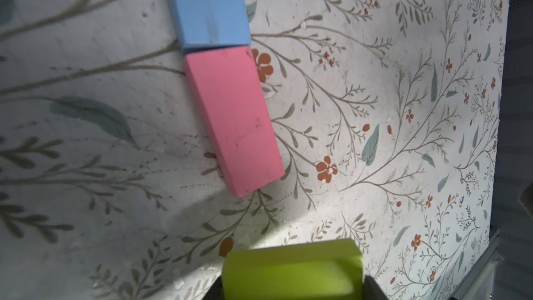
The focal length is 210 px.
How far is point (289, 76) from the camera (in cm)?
12.3
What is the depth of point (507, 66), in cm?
35.6
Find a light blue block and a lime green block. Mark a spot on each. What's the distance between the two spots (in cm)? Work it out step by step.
Light blue block: pixel (207, 10), depth ≈ 8.3 cm
Lime green block: pixel (287, 285), depth ≈ 8.4 cm
Gap across the image ≈ 10.9 cm
Depth gap = 8.4 − 8.3 = 0.1 cm
Straight-line distance = √(gap across the image² + depth gap²) = √(10.9² + 0.1²) = 10.9 cm
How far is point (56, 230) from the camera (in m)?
0.08
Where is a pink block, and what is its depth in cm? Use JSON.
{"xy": [222, 73], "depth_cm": 8.8}
